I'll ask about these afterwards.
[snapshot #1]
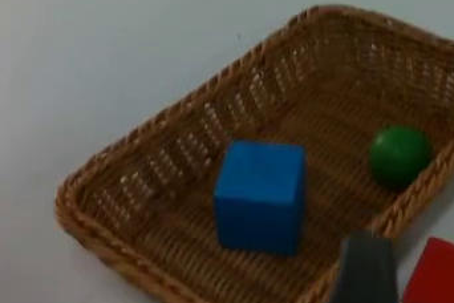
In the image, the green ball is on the right.
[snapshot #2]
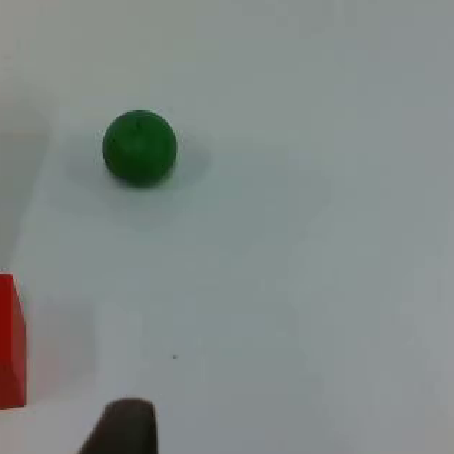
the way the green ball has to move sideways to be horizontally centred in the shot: right.
